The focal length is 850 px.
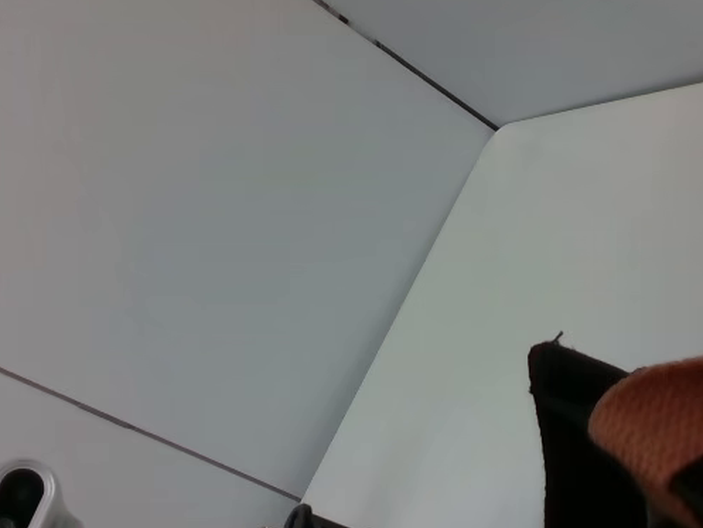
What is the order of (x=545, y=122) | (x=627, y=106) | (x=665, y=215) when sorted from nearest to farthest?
(x=665, y=215) < (x=627, y=106) < (x=545, y=122)

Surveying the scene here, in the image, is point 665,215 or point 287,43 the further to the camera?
point 287,43

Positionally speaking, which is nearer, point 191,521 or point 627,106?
point 627,106

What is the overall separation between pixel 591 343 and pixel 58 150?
45.7 cm

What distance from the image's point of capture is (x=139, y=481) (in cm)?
76.7

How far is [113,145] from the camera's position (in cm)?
73.6

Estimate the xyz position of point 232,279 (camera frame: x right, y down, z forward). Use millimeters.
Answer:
(-107, 14, 779)

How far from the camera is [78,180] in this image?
2.394ft

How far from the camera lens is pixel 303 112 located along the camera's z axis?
0.79 m

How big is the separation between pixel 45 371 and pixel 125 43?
0.925 feet

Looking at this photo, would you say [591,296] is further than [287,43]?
No

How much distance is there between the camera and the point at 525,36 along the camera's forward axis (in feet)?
2.13

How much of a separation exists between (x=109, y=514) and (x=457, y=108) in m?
0.49

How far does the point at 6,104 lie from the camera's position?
2.318 ft

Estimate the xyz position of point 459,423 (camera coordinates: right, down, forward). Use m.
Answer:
(0.078, 0.117, 0.619)

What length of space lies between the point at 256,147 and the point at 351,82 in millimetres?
109

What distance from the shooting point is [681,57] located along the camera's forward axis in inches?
22.50

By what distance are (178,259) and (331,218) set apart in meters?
0.14

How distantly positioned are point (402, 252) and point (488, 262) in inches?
5.47

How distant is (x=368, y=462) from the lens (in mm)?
710

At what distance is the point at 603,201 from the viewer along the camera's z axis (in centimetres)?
60.5

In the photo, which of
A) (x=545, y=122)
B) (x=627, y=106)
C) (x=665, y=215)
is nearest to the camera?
(x=665, y=215)

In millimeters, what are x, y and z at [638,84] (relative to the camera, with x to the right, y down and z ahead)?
(212, -132, 630)
